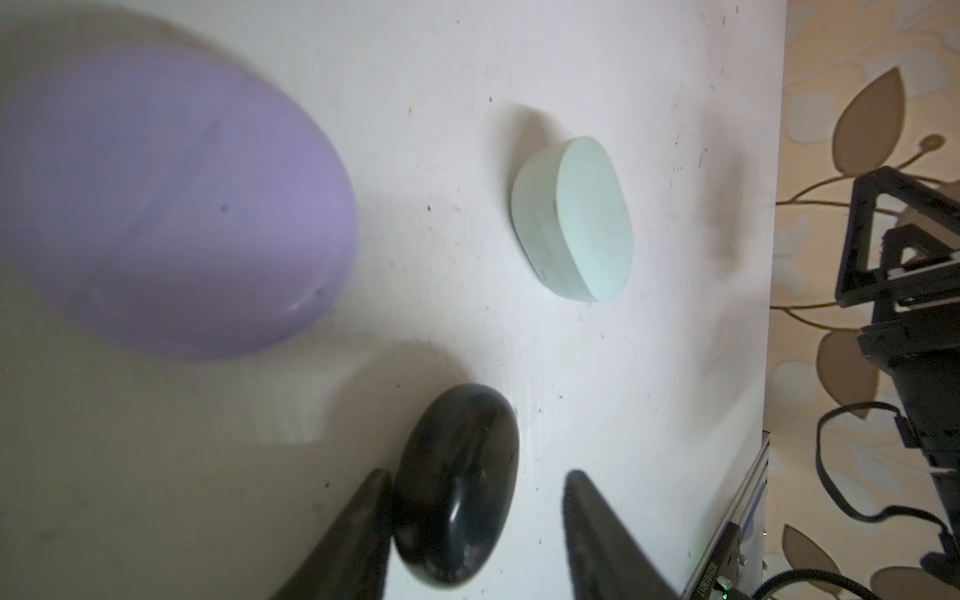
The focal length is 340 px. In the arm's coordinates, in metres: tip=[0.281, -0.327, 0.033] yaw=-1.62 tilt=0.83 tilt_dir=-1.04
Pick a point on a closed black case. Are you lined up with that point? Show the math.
Closed black case: pixel (456, 488)
Where the gripper would land if lowered straight down: (476, 493)
Error right in the picture ≈ -0.011 m
Error up in the picture ≈ 0.008 m
Picture right, in the arm's axes = (cos(yaw), sin(yaw)) = (cos(-1.62), sin(-1.62)) = (-0.049, -0.999)
Picture up, in the arm's axes = (-sin(yaw), cos(yaw)) = (0.999, -0.049)
Move = error right · picture right + error up · picture up = -0.011 · (-0.049, -0.999) + 0.008 · (0.999, -0.049) = (0.009, 0.011) m
Target = tip + move = (0.281, -0.327) + (0.009, 0.011) = (0.290, -0.316) m
Length of the move = √(0.009² + 0.011²) = 0.014 m
Lined up (within 0.02 m)? 0.014 < 0.02, so yes
